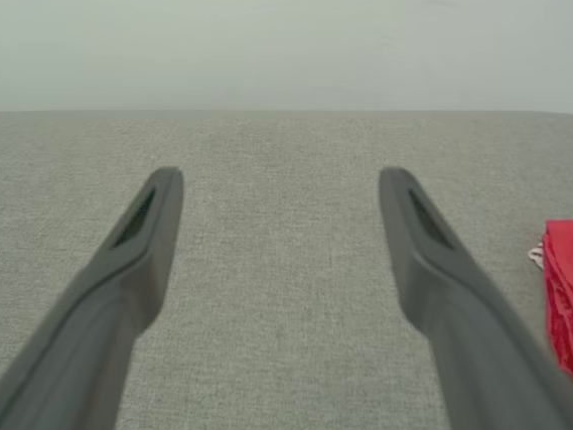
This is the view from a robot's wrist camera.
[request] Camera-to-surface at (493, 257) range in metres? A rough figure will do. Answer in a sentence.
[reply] It's 0.33 m away.
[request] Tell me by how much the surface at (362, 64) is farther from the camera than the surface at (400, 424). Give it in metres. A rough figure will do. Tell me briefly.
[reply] 0.40 m farther.
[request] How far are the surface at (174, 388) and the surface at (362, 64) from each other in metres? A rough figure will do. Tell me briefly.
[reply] About 0.52 m, straight-line.
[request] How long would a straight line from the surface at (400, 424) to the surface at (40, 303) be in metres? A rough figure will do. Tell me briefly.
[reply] Around 0.22 m.
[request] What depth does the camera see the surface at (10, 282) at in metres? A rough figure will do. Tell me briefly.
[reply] 0.32 m.
